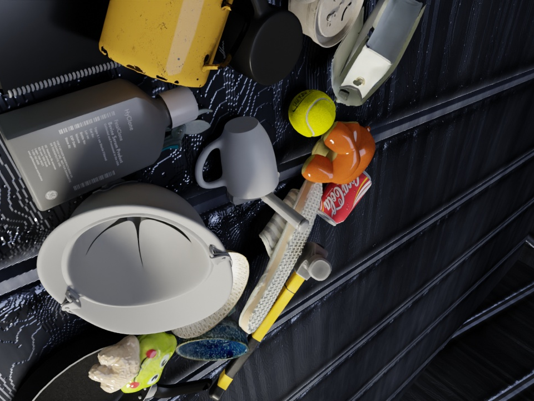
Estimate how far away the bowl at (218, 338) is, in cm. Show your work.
Edge pixels: (181, 356), (243, 330)
Real size across the view ~ 10.8 cm
Apparent size = sqrt((243 - 181)**2 + (356 - 330)**2) = 67 px
Focal length ~ 510 px
Distance from the camera = focal length * real size / apparent size = 510 * 10.8 / 67 = 82.2 cm
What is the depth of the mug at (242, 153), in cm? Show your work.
Edge pixels: (195, 172), (279, 173)
Real size across the view ~ 10.8 cm
Apparent size = sqrt((279 - 195)**2 + (173 - 172)**2) = 84 px
Distance from the camera = focal length * real size / apparent size = 510 * 10.8 / 84 = 65.6 cm
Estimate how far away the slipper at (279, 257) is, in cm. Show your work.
Edge pixels: (311, 182), (239, 326)
Real size across the view ~ 25.9 cm
Apparent size = sqrt((311 - 239)**2 + (326 - 182)**2) = 161 px
Distance from the camera = focal length * real size / apparent size = 510 * 25.9 / 161 = 82.0 cm
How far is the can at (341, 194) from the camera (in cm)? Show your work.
Edge pixels: (364, 171), (326, 220)
Real size across the view ~ 11.2 cm
Apparent size = sqrt((364 - 326)**2 + (220 - 171)**2) = 62 px
Distance from the camera = focal length * real size / apparent size = 510 * 11.2 / 62 = 92.1 cm
